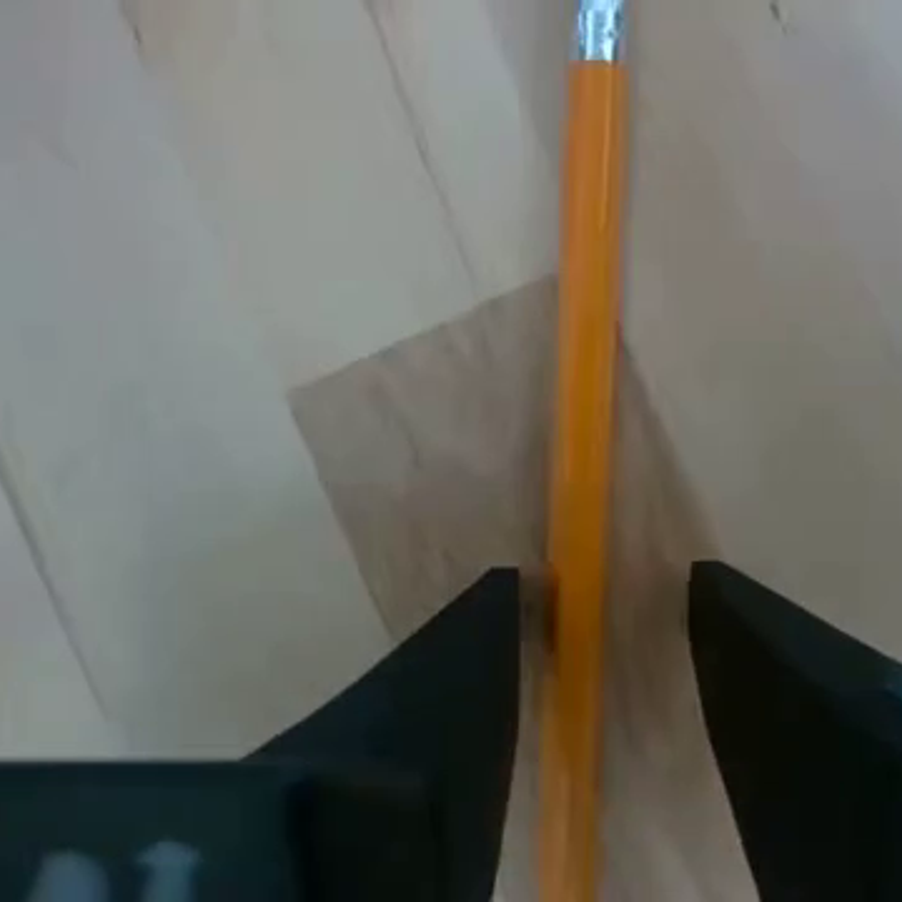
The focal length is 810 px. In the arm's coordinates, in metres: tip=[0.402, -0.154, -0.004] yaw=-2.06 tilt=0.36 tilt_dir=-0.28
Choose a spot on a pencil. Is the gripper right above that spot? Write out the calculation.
Pencil: at (582, 427)
Where the gripper would land: (602, 600)
Error right in the picture ≈ -0.002 m
Error up in the picture ≈ 0.023 m
Picture right, in the arm's axes = (cos(yaw), sin(yaw)) = (cos(-2.06), sin(-2.06)) = (-0.470, -0.883)
Picture up, in the arm's axes = (-sin(yaw), cos(yaw)) = (0.883, -0.470)
Move = error right * picture right + error up * picture up = -0.002 * (-0.470, -0.883) + 0.023 * (0.883, -0.470) = (0.021, -0.009) m
Target = tip + move = (0.402, -0.154) + (0.021, -0.009) = (0.423, -0.163) m
Distance to move = sqrt(0.021^2 + (-0.009)^2) = 0.023 m
Lined up (within 0.02 m)? 0.023 >= 0.02, so no
